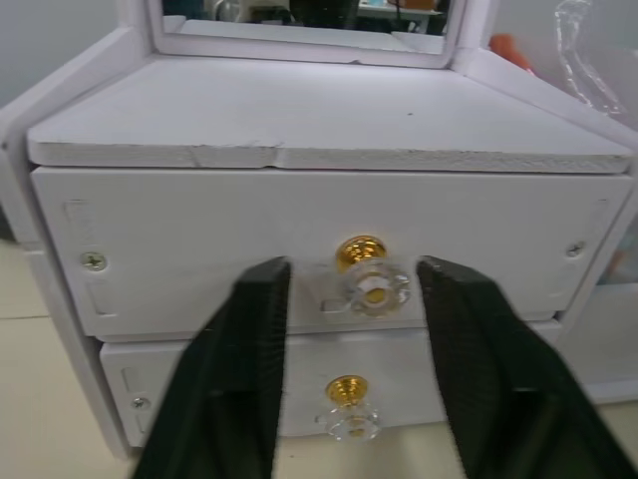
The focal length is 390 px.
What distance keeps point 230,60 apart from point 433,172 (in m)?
0.136

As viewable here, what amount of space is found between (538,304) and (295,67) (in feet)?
0.475

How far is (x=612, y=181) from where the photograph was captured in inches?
4.12

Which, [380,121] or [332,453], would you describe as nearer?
[380,121]

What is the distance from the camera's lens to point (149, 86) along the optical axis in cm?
13.2

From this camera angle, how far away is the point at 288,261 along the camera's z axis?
96 millimetres

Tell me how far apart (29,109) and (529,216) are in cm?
12.7

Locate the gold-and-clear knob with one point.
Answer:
[372,288]

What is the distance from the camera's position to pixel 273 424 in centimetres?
6.7

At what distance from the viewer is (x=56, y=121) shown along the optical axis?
93 mm

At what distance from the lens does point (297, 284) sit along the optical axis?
0.339 feet

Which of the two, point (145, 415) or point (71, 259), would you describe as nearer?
point (71, 259)

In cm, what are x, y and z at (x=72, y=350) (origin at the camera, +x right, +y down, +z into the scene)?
(-7.0, 3.2, 10.9)

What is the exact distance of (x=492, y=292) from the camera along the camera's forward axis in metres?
0.073

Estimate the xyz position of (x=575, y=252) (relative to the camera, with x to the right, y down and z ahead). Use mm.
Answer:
(75, 5, 113)

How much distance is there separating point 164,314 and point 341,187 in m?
0.058

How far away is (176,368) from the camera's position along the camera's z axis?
0.210 feet
